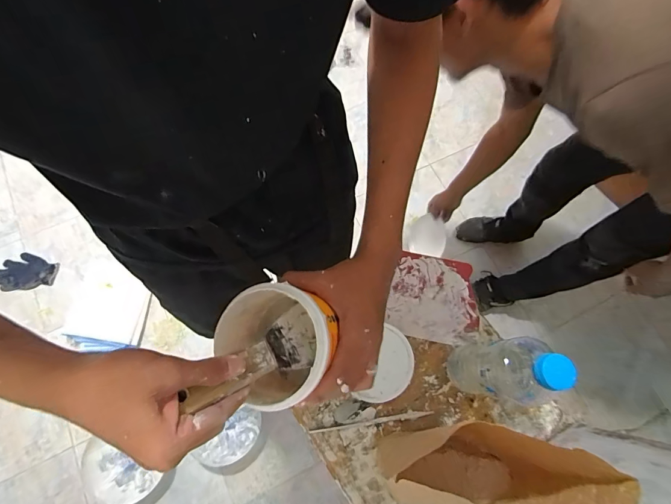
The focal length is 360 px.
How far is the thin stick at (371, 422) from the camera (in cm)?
51.4
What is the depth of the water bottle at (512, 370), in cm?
43.3
